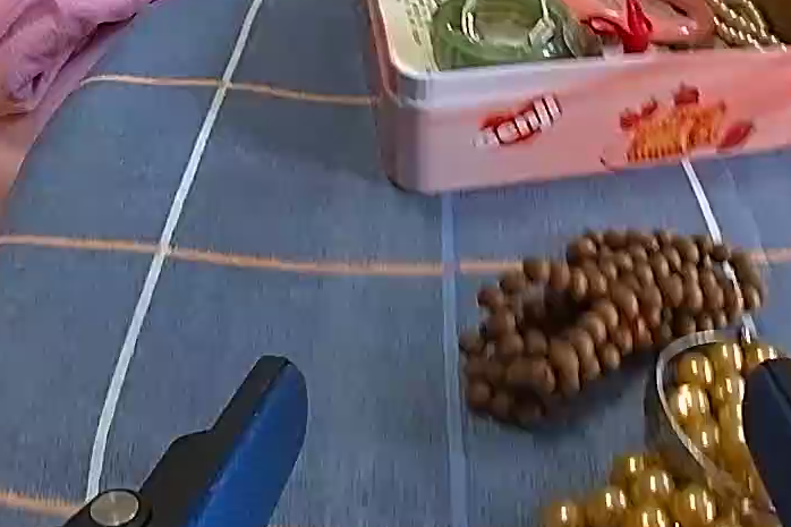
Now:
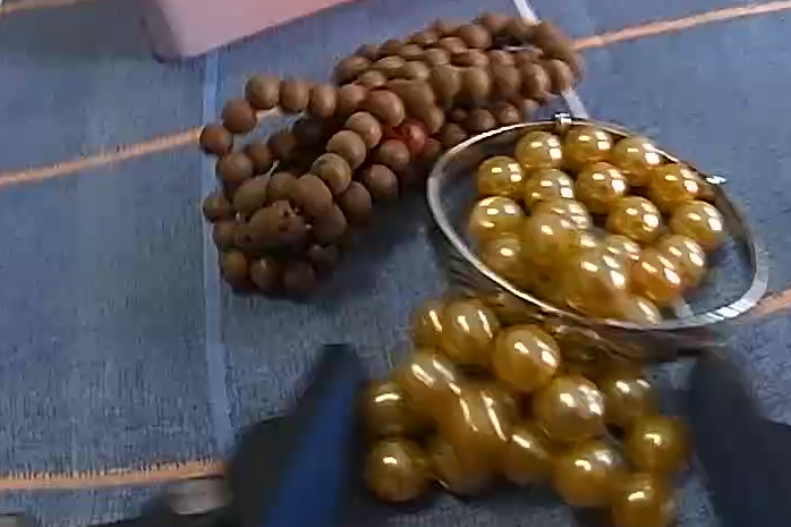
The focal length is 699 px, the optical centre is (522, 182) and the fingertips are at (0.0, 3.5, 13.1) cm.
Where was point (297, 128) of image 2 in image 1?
[548, 299]
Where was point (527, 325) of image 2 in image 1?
[696, 484]
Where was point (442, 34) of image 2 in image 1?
[663, 242]
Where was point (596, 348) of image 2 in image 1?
[747, 515]
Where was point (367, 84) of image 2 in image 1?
[605, 274]
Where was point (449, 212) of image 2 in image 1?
[665, 398]
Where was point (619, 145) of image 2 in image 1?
[781, 362]
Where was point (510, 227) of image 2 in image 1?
[703, 415]
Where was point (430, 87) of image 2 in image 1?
[658, 291]
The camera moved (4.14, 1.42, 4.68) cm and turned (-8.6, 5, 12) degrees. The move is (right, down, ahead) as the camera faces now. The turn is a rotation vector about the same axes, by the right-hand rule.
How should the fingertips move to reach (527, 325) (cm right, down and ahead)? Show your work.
Same point in image 1: (696, 484)
Lens distortion: too large to triangulate
Depth ≈ 11.1 cm
Right of the camera = (x - centre x) × depth / focal length = (527 - 522) × 11.1 / 699 = 0.1 cm
Down from the camera = (y - centre y) × depth / focal length = (325 - 182) × 11.1 / 699 = 2.3 cm
Offset = (right, down, depth) - fingertips = (0.1, 2.3, 11.1) - (0.0, 3.5, 13.1) = (0.1, -1.2, -2.0) cm
Would closing now pinch that exact spot? maybe
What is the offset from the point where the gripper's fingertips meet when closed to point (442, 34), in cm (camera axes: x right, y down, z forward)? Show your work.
Same point in image 1: (663, 242)
Lens distortion: small
Without the rotation = (663, 242) rotated by (8.6, -5, -12) degrees = (599, 114)
Parallax in x = 599 - 442 = 157 px
Pixels from centre = 599 - 522 = 77 px
Depth = (focal length × move right - pixels from centre × move ahead) / parallax = (699 × 4.14 - 77 × 4.68) / 157 = (2893.86 - 360.36) / 157 = 2533.5 / 157 = 16.1 cm
Right of the camera = (x - centre x) × depth / focal length = (442 - 522) × 16.1 / 699 = -1.8 cm
Down from the camera = (y - centre y) × depth / focal length = (34 - 182) × 16.1 / 699 = -3.4 cm
Offset = (right, down, depth) - fingertips = (-1.8, -3.4, 16.1) - (0.0, 3.5, 13.1) = (-1.8, -6.9, 3.0) cm
Would closing now pinch that exact spot? no
